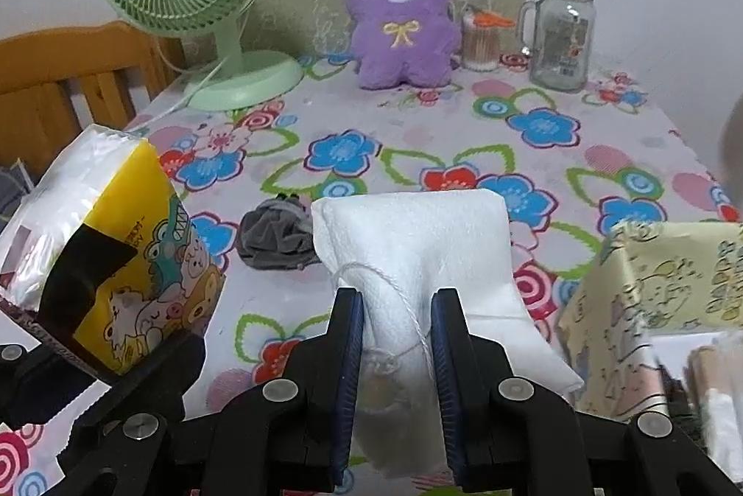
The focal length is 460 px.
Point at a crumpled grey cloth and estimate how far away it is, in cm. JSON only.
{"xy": [274, 237], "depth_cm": 31.0}
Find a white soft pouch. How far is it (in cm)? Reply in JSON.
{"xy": [414, 245], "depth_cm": 13.4}
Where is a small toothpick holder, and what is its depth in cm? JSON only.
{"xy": [481, 46], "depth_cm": 59.3}
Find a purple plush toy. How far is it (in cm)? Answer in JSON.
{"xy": [403, 12], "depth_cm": 53.6}
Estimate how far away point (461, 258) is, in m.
0.137
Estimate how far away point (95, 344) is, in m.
0.083
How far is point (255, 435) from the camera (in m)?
0.065
